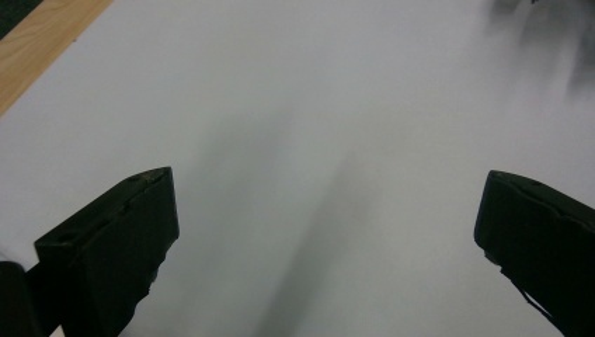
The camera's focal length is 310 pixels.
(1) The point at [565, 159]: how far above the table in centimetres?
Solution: 0.0
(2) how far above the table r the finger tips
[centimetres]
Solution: 10.8
